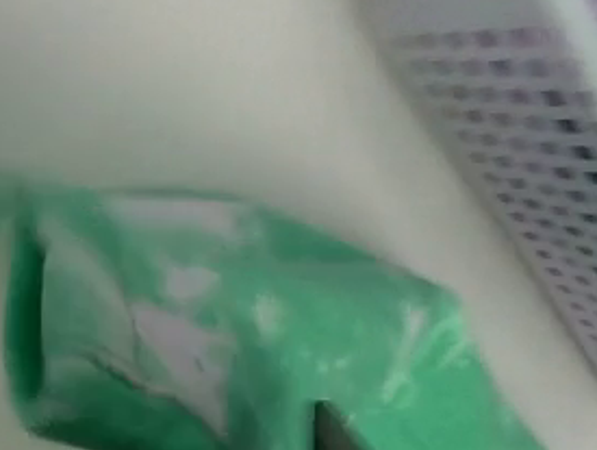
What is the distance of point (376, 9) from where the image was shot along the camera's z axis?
29.2 cm

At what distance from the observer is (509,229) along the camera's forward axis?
1.104 feet

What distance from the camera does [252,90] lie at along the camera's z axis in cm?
27.4

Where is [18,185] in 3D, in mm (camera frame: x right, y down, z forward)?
(-75, -10, 225)

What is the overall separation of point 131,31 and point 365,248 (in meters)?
0.111

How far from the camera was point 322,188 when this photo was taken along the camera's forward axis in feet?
0.955

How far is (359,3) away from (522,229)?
103 millimetres

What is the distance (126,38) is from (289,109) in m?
0.061

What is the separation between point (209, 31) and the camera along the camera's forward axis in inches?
10.41

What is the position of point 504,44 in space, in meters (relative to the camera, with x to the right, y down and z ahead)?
(0.055, -0.048, 0.239)

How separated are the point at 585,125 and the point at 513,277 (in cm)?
12.6

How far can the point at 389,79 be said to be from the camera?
0.310 meters

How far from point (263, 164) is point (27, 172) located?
7.9 cm

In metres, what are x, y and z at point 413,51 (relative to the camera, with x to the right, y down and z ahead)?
(0.037, -0.056, 0.286)

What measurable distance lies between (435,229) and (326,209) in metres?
0.054

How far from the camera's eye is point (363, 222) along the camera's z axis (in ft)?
0.992

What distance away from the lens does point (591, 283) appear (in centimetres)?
31.8

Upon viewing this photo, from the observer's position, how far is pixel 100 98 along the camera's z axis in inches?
9.49
